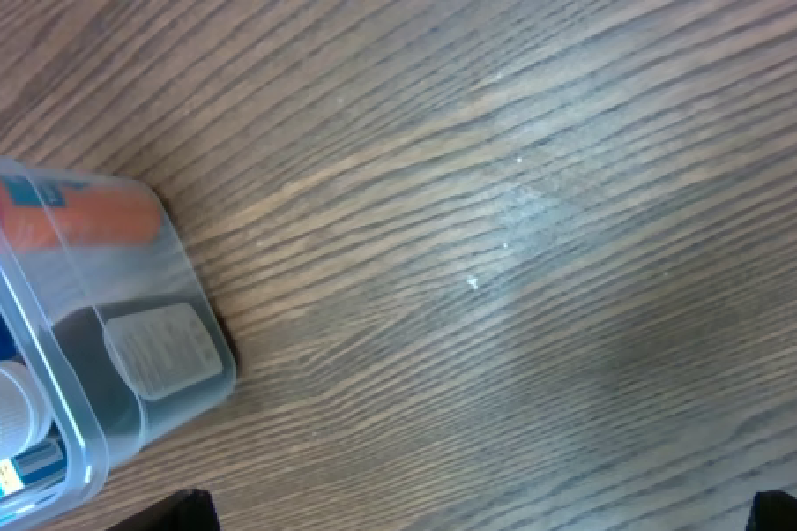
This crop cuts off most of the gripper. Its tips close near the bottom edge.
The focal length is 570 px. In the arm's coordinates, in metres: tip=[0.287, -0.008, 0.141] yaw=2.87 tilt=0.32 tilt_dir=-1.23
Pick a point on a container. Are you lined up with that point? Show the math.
Container: pixel (87, 274)
Spot straight below the gripper: (541, 338)
Gap right in the picture ≈ -0.162 m
Gap up in the picture ≈ 0.030 m
Picture right, in the arm's axes = (cos(yaw), sin(yaw)) = (cos(2.87), sin(2.87)) = (-0.963, 0.268)
Picture up, in the arm's axes = (-sin(yaw), cos(yaw)) = (-0.268, -0.963)
Move = gap right × picture right + gap up × picture up = -0.162 × (-0.963, 0.268) + 0.030 × (-0.268, -0.963) = (0.148, -0.072) m
New position = tip + move = (0.287, -0.008) + (0.148, -0.072) = (0.435, -0.080) m
Distance to move = √(0.148² + (-0.072)²) = 0.165 m
Lined up (within 0.02 m)? 0.165 ≥ 0.02, so no
